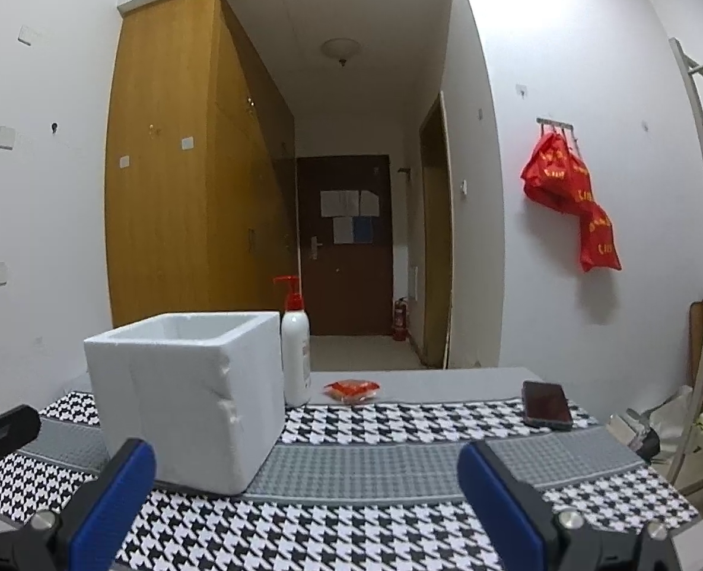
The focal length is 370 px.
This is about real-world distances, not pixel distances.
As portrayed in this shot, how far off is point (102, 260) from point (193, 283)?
52.8 centimetres

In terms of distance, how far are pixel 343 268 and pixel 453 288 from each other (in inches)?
79.13

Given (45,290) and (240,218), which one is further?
(240,218)

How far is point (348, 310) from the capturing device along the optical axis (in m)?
4.128

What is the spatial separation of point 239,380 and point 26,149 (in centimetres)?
146.9

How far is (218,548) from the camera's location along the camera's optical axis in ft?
0.754

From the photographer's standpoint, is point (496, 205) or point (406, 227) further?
point (406, 227)

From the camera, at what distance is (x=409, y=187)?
3.747m

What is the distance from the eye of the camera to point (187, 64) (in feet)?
4.741

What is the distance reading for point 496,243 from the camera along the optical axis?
1.502m

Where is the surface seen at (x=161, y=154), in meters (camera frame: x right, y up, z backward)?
(-0.877, 0.663, -1.491)

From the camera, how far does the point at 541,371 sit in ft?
4.757

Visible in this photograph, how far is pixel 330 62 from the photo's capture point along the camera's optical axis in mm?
2655

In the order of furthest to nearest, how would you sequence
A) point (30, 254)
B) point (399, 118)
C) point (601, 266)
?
1. point (399, 118)
2. point (601, 266)
3. point (30, 254)

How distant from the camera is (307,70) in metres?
2.789

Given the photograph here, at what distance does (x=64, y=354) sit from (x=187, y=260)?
2.335ft

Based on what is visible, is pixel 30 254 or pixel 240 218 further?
pixel 240 218

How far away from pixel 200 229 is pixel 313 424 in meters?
1.304

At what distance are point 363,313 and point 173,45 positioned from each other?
3300mm

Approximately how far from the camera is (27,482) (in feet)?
0.822

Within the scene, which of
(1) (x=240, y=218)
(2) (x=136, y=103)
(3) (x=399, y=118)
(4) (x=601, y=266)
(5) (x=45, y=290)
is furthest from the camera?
(3) (x=399, y=118)

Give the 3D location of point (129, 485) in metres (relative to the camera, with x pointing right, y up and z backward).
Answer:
(-0.062, -0.055, -0.077)

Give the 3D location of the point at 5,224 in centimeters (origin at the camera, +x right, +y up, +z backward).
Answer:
(-123.1, 29.1, -85.9)
